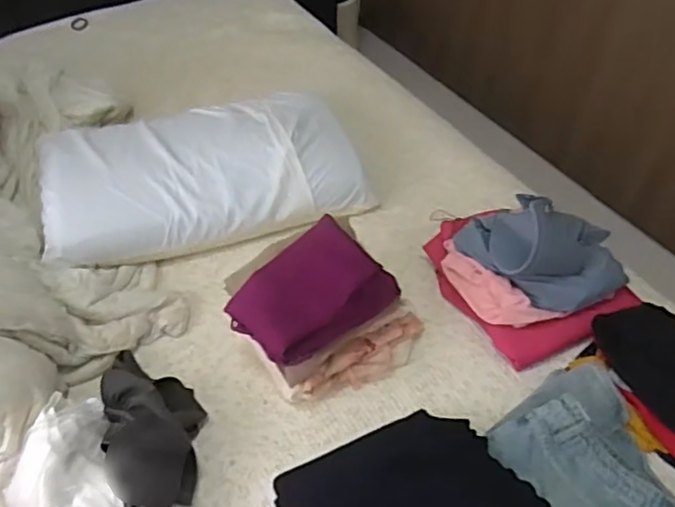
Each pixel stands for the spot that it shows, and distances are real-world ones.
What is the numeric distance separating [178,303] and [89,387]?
0.685ft

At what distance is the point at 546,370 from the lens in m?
1.122

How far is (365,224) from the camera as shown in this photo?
1.376 meters

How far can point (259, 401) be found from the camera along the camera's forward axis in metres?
1.068

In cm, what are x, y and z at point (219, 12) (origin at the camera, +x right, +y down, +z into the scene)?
(-36.1, -73.8, 195.2)

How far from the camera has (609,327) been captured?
3.436 feet

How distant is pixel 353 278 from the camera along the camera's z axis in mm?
1019

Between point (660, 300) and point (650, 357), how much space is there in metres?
0.228

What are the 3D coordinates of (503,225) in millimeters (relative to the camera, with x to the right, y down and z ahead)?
(314, -53, 1205)

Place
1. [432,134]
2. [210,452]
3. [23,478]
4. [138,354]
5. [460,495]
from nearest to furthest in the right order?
[460,495], [23,478], [210,452], [138,354], [432,134]

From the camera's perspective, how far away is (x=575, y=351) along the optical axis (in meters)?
1.142

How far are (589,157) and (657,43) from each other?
0.415 metres

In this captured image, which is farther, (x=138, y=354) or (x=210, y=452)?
(x=138, y=354)

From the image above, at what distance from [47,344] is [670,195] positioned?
5.656 feet

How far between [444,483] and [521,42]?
1.733 meters

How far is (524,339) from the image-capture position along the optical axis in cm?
111.5

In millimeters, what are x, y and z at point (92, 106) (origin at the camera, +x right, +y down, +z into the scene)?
(-574, -344, 1493)

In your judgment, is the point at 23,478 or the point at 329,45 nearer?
the point at 23,478

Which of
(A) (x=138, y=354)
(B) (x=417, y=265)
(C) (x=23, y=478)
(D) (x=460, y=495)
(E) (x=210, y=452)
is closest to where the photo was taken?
(D) (x=460, y=495)

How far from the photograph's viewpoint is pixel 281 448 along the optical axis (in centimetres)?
101.5

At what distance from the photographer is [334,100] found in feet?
5.286

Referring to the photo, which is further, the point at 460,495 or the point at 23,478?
the point at 23,478

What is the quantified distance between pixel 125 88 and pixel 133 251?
623 mm
